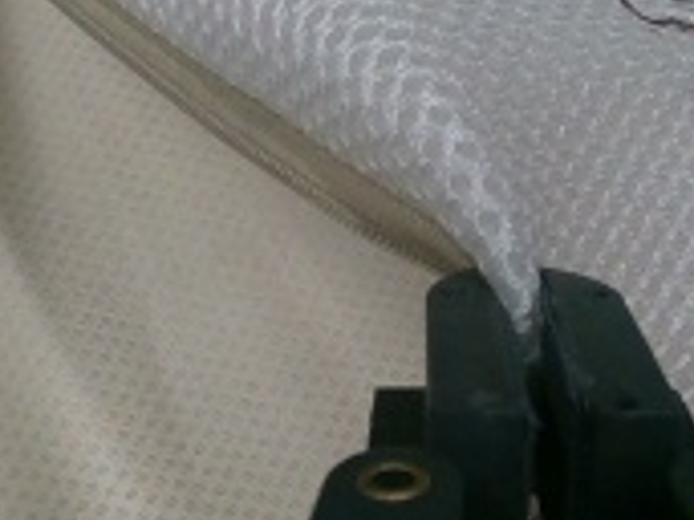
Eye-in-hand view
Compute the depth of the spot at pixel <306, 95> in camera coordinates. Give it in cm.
15.2 cm
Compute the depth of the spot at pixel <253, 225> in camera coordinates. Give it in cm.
20.2 cm
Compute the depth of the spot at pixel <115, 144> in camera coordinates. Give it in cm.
21.0 cm
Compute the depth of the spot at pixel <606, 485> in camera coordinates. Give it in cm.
8.0 cm
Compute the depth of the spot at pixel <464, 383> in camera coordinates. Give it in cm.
8.8 cm
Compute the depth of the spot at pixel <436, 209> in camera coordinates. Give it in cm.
13.4 cm
